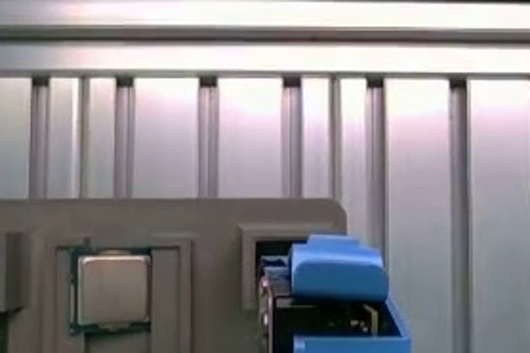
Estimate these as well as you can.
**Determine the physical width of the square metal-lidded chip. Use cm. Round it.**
3 centimeters.

